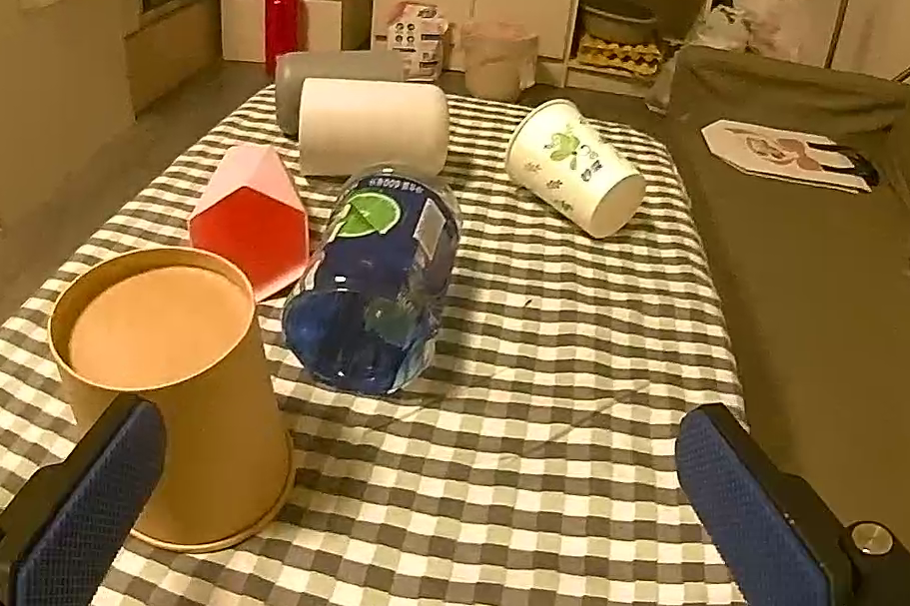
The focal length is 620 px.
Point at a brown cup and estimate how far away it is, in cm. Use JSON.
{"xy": [226, 466], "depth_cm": 18.8}
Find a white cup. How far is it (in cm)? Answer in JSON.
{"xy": [559, 155], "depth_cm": 39.6}
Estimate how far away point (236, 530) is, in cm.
20.2
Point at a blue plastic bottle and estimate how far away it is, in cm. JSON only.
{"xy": [365, 308], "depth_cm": 24.8}
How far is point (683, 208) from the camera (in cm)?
45.0
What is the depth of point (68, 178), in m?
1.378
